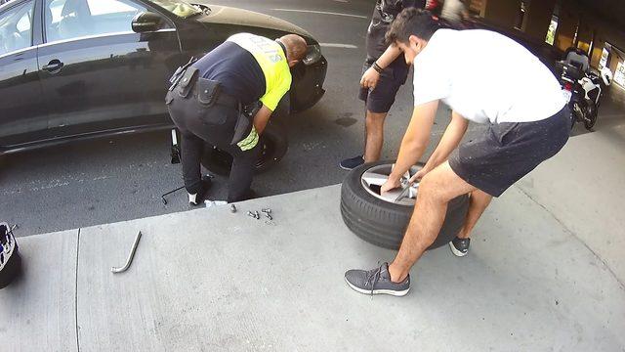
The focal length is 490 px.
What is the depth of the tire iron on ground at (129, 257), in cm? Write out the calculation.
Opposite edges: (142, 232), (112, 273)
Physical size ≈ 26.7 cm
Size in pixels = √((142 − 112)² + (273 − 232)²) = 51 px
Distance from the camera = focal length × physical size ÷ size in pixels = 490 × 26.7 ÷ 51 = 256.5 cm
